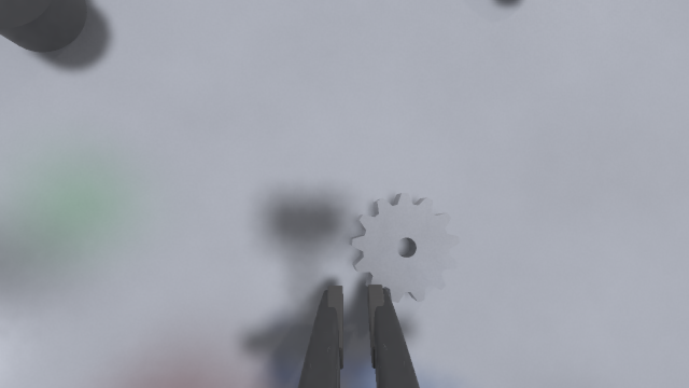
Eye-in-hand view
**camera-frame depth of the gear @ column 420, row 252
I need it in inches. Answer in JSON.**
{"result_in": 5.8}

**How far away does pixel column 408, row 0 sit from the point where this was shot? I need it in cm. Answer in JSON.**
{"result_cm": 16.3}

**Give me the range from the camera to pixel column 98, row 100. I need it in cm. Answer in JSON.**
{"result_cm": 15.1}

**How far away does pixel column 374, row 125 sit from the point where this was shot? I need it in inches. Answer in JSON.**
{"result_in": 6.3}

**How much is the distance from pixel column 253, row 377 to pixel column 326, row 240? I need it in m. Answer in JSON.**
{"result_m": 0.054}

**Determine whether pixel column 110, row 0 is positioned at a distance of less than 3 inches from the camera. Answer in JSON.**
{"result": false}

